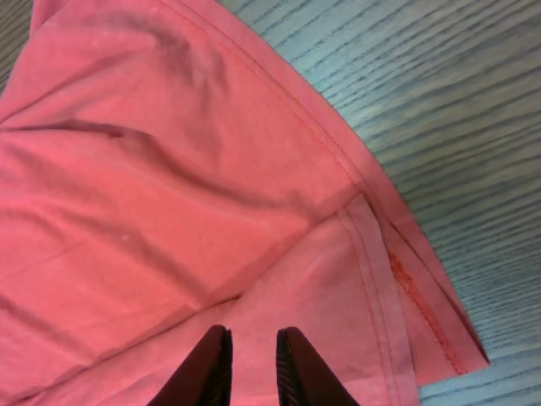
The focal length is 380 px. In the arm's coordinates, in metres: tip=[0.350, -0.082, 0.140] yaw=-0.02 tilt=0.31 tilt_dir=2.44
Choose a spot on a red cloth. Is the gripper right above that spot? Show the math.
Red cloth: pixel (169, 203)
Where the gripper would land: (312, 211)
Error right in the image ≈ -0.098 m
Error up in the image ≈ -0.001 m
Image right, in the arm's axes = (cos(yaw), sin(yaw)) = (cos(-0.02), sin(-0.02)) = (1.000, -0.020)
Image up, in the arm's axes = (-sin(yaw), cos(yaw)) = (0.020, 1.000)
Move = error right × image right + error up × image up = -0.098 × (1.000, -0.020) + (-0.001) × (0.020, 1.000) = (-0.098, 0.001) m
Goal = tip + move = (0.350, -0.082) + (-0.098, 0.001) = (0.252, -0.081) m
Distance to move = √((-0.098)² + 0.001²) = 0.098 m
Lined up (within 0.02 m)? 0.098 ≥ 0.02, so no
